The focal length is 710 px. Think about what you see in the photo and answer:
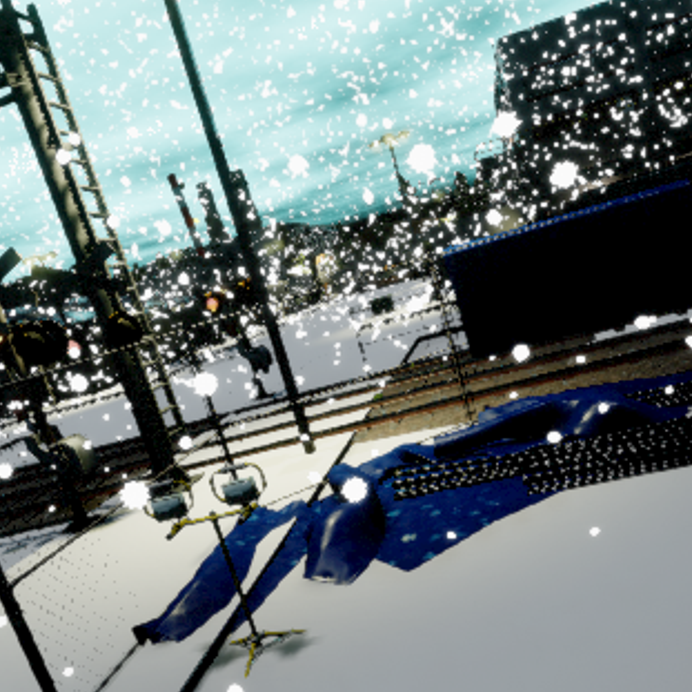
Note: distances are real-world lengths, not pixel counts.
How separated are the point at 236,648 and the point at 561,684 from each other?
343 cm

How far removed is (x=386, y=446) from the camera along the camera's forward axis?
44.2ft

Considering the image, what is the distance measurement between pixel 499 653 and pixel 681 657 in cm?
139

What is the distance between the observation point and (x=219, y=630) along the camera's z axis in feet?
23.1

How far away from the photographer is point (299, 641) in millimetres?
6627

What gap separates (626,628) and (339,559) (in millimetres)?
3548

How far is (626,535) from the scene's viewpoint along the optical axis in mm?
6932

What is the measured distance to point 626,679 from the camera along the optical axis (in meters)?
4.68

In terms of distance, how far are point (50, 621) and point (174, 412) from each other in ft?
20.4

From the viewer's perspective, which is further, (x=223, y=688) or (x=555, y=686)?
(x=223, y=688)

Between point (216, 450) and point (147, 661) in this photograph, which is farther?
point (216, 450)

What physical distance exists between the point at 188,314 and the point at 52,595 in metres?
49.0

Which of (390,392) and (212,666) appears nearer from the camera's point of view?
(212,666)

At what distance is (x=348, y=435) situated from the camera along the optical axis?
1471 cm

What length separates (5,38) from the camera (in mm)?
13531

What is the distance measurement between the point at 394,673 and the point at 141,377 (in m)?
9.43

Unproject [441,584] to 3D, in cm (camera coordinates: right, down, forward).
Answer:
(99, 249, 700)

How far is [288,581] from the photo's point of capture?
8.22 metres

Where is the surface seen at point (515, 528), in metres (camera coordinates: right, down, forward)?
(1.96, 2.15, 7.90)

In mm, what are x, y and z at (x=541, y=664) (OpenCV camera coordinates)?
(1528, 2494, 5150)

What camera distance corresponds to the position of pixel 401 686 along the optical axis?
17.6 feet

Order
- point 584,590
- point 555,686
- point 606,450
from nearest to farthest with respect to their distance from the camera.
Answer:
point 555,686, point 584,590, point 606,450

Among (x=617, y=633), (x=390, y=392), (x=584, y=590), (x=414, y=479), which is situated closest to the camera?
(x=617, y=633)
